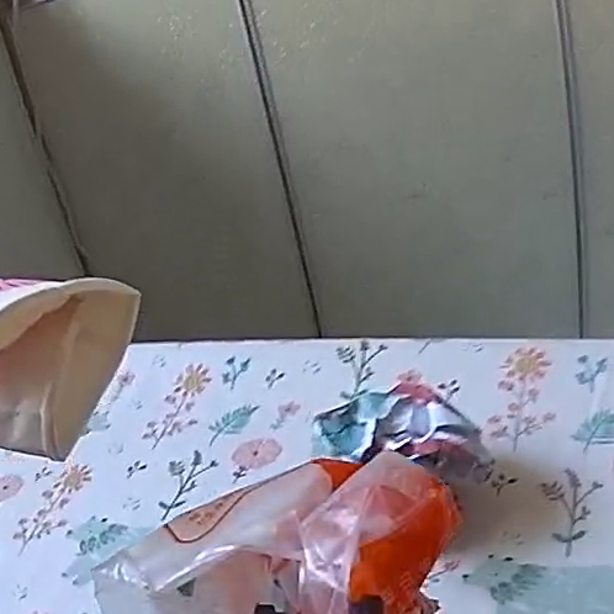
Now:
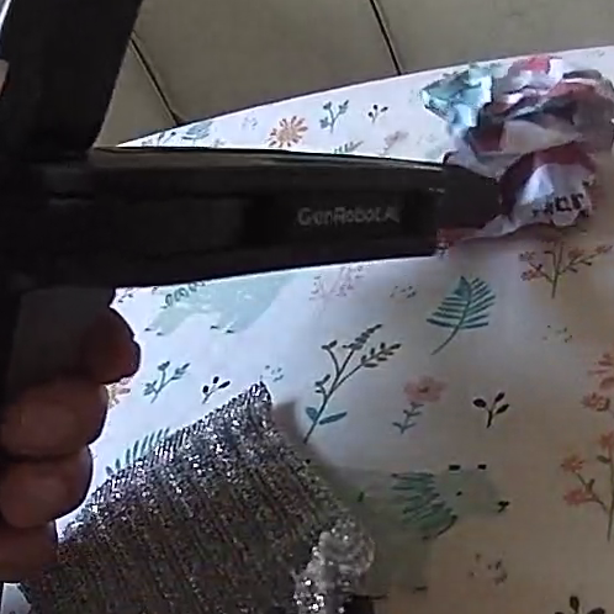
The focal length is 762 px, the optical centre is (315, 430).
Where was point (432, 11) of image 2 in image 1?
[337, 186]
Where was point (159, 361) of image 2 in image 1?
[76, 610]
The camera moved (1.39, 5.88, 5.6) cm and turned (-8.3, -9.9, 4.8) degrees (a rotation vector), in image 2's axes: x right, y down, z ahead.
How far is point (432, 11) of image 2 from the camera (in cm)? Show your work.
Match in image 1: (337, 186)
Lens distortion: too large to triangulate
Depth by eye ≈ 87.3 cm
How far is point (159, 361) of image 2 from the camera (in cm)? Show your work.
Match in image 1: (76, 610)
Lens distortion: too large to triangulate
Depth by eye ≈ 26.0 cm
